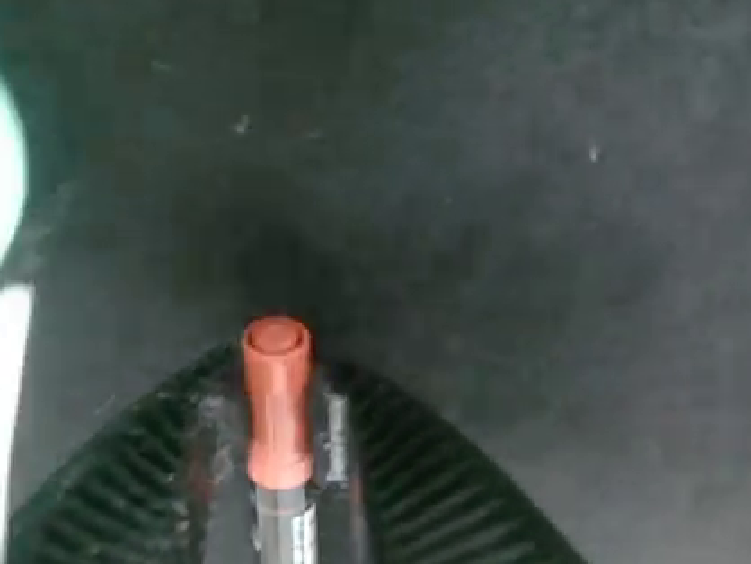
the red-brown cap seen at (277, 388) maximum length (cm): 2.8
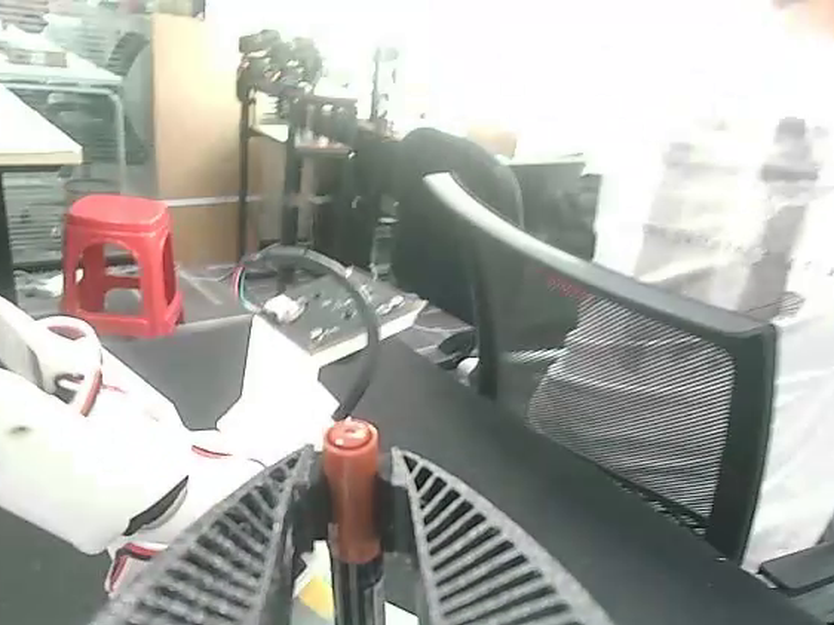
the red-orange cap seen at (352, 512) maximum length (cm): 3.0
